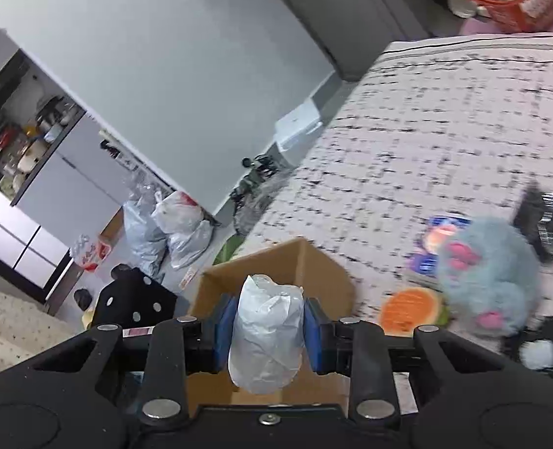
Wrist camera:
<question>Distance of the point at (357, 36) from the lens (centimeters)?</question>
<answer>Approximately 134.0 centimeters.</answer>
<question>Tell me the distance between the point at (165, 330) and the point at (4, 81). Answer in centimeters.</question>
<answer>Best guess: 282.3 centimeters.</answer>
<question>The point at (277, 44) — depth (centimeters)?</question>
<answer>Somewhere near 145.0 centimeters.</answer>
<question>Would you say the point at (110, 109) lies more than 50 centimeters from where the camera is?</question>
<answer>Yes.</answer>
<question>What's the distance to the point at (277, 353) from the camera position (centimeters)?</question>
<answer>It's roughly 12.5 centimeters from the lens.</answer>
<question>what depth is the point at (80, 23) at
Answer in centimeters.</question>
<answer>Depth: 103.0 centimeters.</answer>
